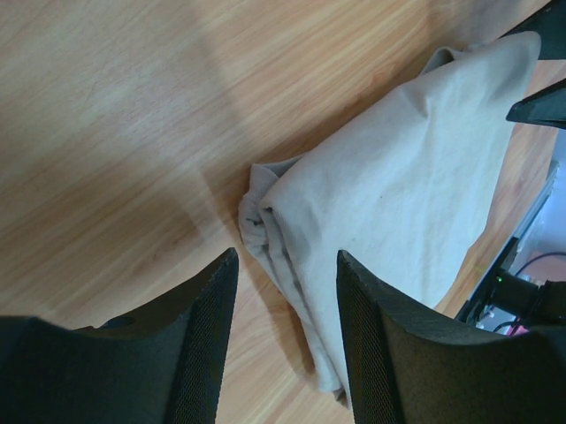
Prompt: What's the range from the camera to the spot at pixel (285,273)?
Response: ~0.172m

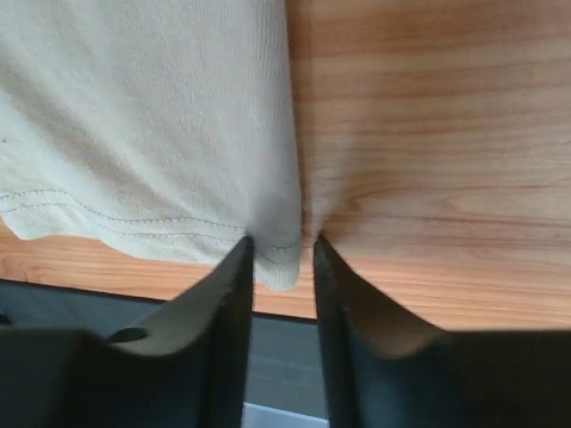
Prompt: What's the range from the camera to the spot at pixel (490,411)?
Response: ~0.031m

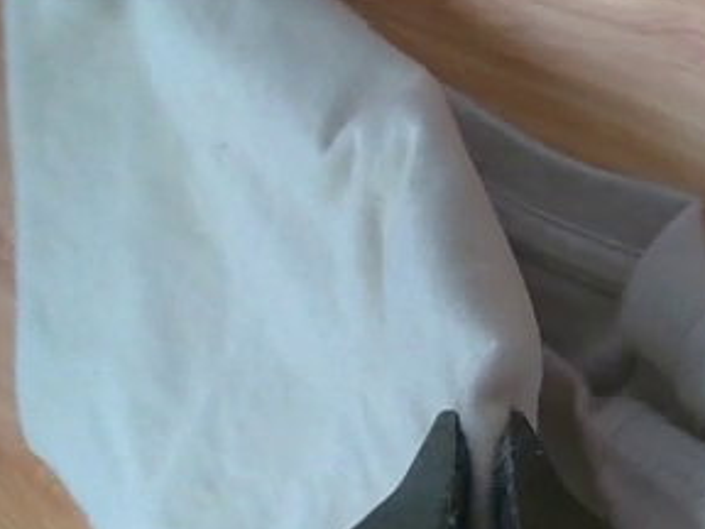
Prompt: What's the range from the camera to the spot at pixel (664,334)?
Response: ~0.176m

